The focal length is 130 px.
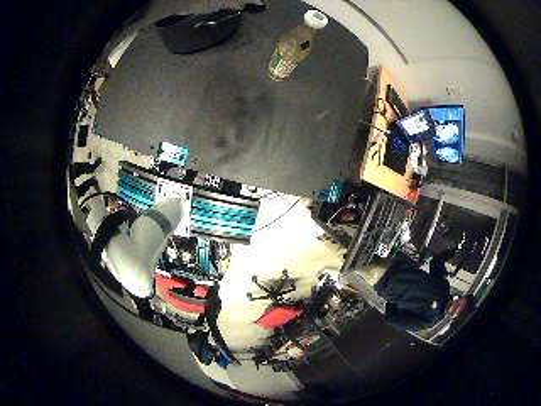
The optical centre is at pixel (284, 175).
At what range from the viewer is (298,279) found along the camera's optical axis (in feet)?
4.739

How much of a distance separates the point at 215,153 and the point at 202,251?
0.437 metres

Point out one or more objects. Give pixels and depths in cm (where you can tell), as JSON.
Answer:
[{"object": "dark grey table", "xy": [203, 102], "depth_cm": 26.3}, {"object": "small clear bottle", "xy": [291, 48]}]

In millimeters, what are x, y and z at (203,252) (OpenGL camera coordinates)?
(-386, -336, -411)

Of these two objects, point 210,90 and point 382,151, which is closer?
point 210,90

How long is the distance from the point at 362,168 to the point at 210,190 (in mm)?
612

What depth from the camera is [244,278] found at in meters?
1.150

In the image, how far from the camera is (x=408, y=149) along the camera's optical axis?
716mm

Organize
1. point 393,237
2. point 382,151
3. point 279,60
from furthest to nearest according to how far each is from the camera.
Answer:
point 393,237, point 382,151, point 279,60

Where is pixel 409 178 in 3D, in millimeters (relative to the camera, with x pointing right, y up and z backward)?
(931, -46, -831)

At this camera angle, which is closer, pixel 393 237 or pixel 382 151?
pixel 382 151

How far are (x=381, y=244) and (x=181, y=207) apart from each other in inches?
42.20

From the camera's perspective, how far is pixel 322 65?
377 millimetres

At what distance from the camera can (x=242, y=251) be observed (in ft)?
3.712

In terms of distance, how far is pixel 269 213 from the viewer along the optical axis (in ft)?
3.909

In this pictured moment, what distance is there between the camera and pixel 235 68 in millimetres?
279

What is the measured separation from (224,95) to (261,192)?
980 millimetres

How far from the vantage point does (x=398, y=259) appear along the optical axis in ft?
2.446
